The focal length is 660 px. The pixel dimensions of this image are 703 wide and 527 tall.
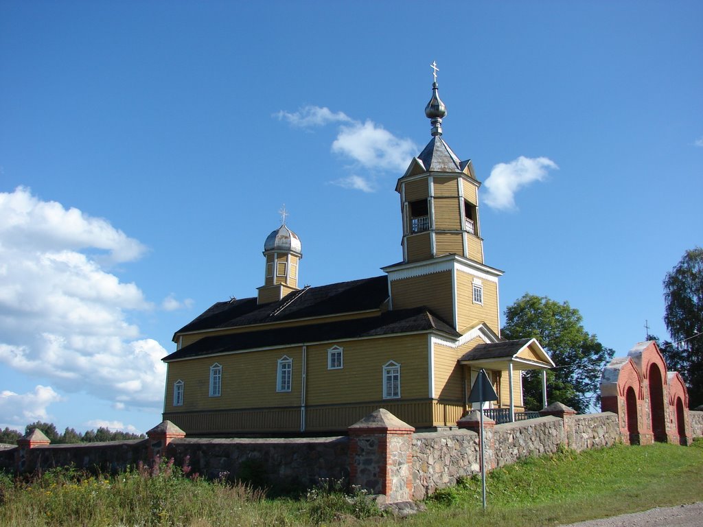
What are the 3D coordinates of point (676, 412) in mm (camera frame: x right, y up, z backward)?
(12663, -5790, -25594)

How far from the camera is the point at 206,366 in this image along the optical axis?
96.0ft

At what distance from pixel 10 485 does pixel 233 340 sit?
15588 millimetres

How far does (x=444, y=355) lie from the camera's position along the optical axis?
76.3 feet

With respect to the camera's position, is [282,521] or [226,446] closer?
[282,521]

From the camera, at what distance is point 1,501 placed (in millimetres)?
11703

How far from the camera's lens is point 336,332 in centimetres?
2547

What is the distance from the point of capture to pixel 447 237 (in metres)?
25.7

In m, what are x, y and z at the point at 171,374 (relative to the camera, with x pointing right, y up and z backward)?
(-8.39, -5.18, -30.69)

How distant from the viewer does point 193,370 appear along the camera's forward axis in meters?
29.8

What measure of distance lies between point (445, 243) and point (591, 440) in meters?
9.32

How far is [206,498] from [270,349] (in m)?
16.7

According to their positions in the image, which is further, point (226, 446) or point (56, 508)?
point (226, 446)

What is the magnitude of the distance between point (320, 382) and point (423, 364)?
4.58 meters

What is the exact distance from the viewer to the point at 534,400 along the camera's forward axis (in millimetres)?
37062

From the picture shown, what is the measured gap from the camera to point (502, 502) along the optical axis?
1227cm

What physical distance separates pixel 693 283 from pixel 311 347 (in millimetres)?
27735

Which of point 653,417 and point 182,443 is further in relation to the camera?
point 653,417

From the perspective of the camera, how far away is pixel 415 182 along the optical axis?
87.6ft

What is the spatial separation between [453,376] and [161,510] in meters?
15.1

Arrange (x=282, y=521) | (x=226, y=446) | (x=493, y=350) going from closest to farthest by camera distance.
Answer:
(x=282, y=521), (x=226, y=446), (x=493, y=350)

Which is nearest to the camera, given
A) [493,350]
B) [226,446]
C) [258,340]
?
[226,446]

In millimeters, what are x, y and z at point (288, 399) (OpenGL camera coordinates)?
(-2478, -5349, -25922)
